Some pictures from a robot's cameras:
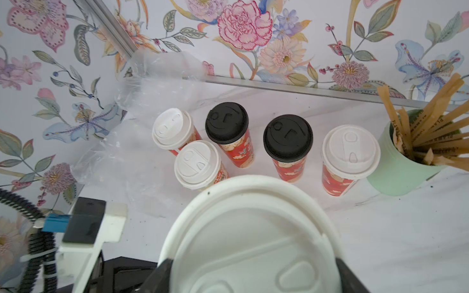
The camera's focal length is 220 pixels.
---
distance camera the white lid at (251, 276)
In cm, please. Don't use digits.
Eight centimetres
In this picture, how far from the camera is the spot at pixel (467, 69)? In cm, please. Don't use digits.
Forty-four centimetres
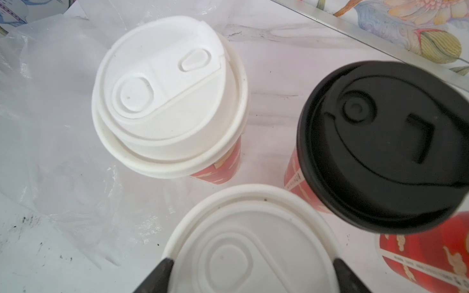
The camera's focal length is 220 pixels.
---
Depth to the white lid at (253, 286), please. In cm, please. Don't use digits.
Eight centimetres
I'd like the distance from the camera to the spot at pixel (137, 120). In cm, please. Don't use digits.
Eleven centimetres
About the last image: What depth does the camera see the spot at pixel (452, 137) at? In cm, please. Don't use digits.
Nine centimetres
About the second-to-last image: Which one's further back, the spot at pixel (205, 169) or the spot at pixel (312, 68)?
The spot at pixel (312, 68)
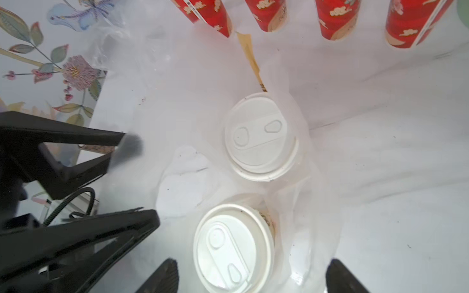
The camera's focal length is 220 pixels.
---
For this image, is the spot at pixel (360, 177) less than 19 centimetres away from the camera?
No
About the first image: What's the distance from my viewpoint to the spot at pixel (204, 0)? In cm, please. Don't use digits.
Fifty-five centimetres
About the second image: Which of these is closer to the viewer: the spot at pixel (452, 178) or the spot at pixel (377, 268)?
The spot at pixel (452, 178)
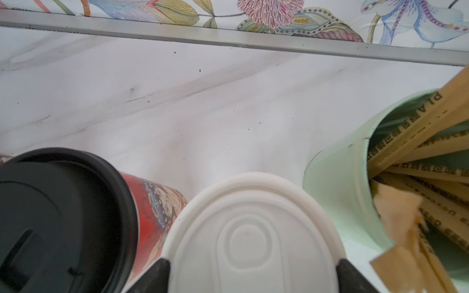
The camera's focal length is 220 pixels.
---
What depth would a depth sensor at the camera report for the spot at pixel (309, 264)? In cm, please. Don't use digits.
Nine centimetres
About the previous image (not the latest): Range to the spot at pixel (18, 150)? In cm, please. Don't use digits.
Fifteen centimetres
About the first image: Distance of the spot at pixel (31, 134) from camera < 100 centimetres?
Yes
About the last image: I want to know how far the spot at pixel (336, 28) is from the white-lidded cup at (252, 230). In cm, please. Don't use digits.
Thirty-four centimetres
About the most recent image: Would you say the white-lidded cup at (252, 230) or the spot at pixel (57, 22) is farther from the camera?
The spot at pixel (57, 22)
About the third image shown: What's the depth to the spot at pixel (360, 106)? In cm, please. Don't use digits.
Thirty-four centimetres
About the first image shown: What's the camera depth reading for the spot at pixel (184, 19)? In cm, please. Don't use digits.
Sixty-two centimetres
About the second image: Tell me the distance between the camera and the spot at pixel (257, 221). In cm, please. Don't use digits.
Nine centimetres
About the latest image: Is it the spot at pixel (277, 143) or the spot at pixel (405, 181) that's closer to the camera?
The spot at pixel (405, 181)
